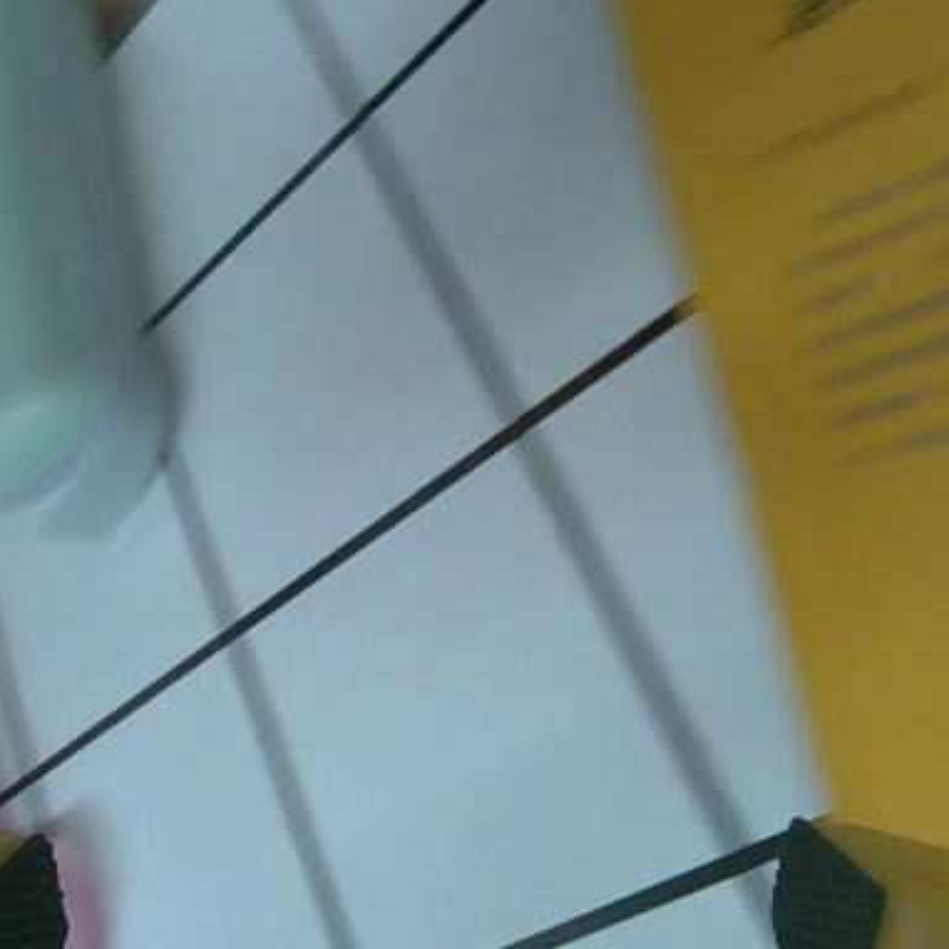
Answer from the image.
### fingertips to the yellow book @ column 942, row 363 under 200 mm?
yep

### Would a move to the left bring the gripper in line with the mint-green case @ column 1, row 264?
yep

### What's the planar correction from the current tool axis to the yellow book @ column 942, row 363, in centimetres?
right: 8.7 cm and up: 2.5 cm

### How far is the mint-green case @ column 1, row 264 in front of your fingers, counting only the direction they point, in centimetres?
20.3 cm

